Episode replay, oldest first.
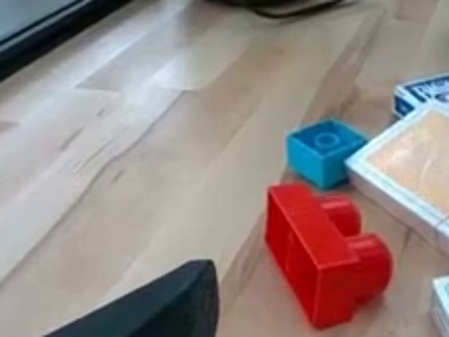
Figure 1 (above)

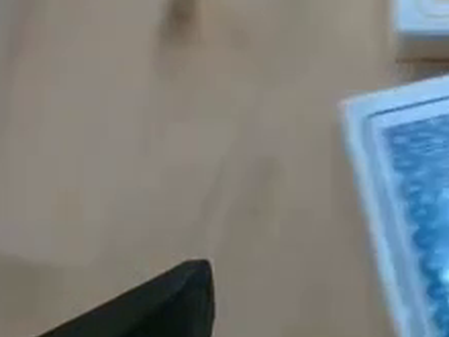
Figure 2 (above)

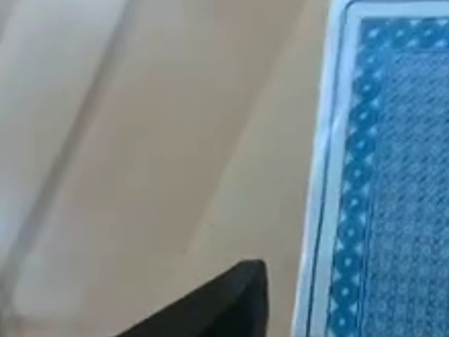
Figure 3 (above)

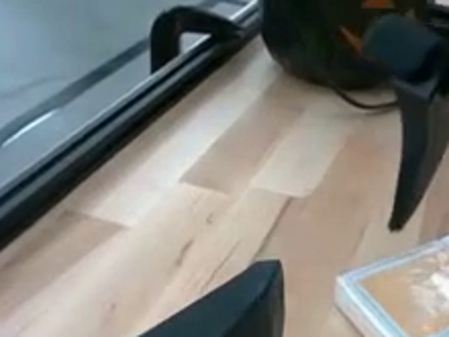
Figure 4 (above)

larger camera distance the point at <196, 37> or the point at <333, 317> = point at <196, 37>
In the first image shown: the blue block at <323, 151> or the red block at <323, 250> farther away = blue block
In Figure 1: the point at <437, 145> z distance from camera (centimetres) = 33
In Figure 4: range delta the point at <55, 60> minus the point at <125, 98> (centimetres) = 204
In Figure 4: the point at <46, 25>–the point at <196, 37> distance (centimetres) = 231
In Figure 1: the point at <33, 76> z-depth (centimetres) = 52
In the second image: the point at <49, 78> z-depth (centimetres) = 18
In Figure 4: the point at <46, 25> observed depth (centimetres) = 280
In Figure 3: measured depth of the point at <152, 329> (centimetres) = 8
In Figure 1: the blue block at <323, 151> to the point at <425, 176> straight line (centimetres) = 6
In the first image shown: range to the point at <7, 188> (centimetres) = 39
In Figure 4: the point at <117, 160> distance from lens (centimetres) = 48
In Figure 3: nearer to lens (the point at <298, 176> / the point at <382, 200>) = point at <382, 200>
